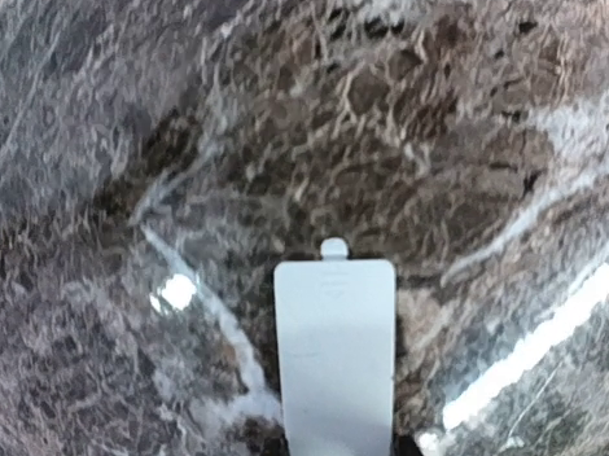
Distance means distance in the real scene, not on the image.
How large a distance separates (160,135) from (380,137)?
0.04 metres

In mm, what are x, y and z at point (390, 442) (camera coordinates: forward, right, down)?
(93, 19, 49)

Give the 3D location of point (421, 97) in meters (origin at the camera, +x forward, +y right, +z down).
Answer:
(0.085, 0.023, -0.026)

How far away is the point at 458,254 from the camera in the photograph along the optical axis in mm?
89

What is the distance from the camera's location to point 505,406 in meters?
0.09

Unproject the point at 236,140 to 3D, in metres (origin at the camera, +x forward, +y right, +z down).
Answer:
(0.088, -0.014, -0.018)

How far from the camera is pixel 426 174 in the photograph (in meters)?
0.09

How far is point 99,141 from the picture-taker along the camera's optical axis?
0.09 m

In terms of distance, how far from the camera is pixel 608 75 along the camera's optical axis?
81 millimetres

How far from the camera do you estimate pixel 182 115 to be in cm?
8.8

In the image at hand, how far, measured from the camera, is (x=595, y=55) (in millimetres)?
80

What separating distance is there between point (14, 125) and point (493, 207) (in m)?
0.11

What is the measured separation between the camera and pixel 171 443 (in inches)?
3.89

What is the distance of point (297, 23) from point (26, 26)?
0.07 metres

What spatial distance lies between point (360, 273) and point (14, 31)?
0.332 feet

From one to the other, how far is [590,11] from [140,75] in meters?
0.10

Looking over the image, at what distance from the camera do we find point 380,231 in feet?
0.29

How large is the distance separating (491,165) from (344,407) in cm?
6.1
